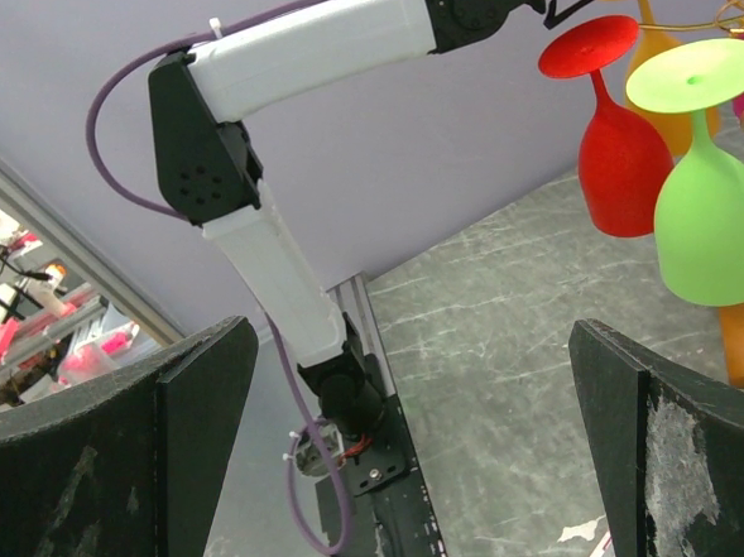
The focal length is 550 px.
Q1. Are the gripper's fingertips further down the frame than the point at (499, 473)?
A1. no

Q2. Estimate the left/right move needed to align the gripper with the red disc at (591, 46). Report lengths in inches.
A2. 4.7 in to the right

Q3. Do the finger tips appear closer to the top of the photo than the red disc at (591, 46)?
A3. no

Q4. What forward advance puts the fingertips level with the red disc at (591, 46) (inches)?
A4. 11.6 in

